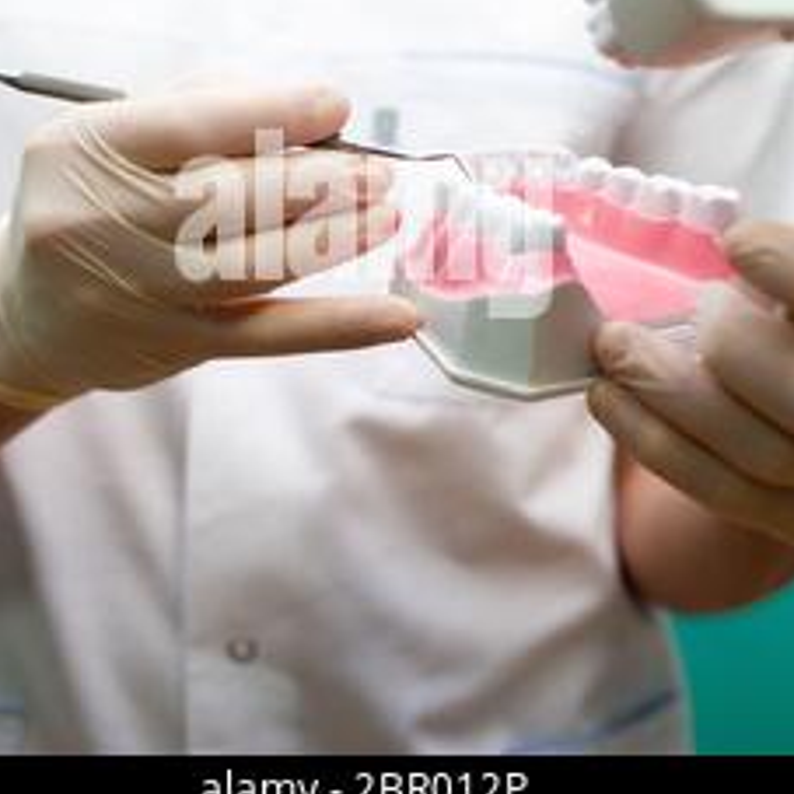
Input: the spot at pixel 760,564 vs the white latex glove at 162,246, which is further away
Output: The more distant is the spot at pixel 760,564.
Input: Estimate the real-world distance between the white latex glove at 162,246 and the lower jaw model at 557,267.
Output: roughly 14.0 cm
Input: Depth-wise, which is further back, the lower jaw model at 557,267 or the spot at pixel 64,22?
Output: Farther: the spot at pixel 64,22
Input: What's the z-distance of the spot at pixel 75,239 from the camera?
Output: It's roughly 69.2 cm from the lens.
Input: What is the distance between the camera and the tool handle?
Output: 69.2 cm.
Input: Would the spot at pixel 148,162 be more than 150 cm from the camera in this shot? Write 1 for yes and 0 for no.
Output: 0
